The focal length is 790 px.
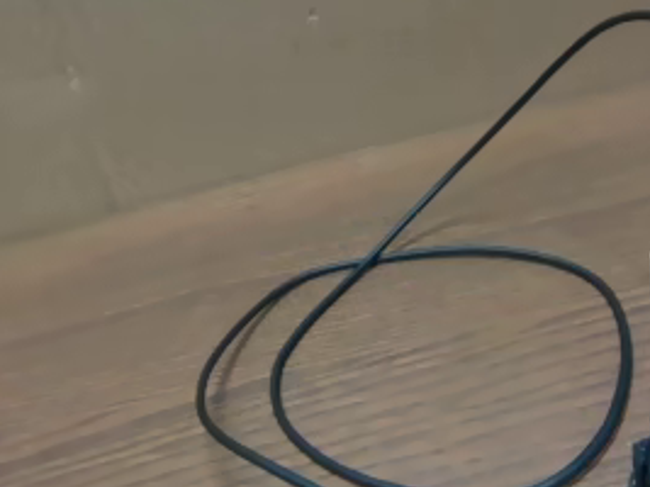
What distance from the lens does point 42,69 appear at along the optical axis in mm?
588

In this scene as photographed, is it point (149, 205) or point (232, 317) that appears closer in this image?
point (232, 317)

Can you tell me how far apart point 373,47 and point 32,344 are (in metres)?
0.325

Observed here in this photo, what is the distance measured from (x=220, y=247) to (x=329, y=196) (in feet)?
0.291

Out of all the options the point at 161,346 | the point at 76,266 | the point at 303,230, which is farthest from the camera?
the point at 76,266

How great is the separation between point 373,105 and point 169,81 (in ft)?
0.528

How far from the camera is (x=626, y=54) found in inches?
24.18

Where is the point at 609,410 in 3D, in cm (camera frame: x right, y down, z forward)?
(11.5, 6.7, 34.1)

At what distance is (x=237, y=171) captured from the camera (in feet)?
2.094

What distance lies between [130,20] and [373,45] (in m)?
0.185

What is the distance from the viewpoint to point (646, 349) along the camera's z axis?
1.212 ft

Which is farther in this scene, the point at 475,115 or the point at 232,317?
the point at 475,115

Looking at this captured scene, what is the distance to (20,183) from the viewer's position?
0.631 meters

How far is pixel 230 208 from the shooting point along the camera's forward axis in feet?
1.953

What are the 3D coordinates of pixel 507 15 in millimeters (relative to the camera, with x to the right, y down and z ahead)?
(136, -171, 594)

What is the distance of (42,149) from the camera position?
24.36 inches

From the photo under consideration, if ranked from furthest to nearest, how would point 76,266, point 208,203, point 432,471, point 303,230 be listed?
point 208,203 > point 76,266 > point 303,230 > point 432,471

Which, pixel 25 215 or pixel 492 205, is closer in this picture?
pixel 492 205

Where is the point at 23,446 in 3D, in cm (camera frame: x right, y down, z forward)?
(-15.9, 10.7, 41.2)

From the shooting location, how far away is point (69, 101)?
602 millimetres

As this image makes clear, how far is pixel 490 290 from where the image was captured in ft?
1.422

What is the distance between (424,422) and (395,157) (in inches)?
11.04

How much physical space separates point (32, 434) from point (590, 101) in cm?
45.0
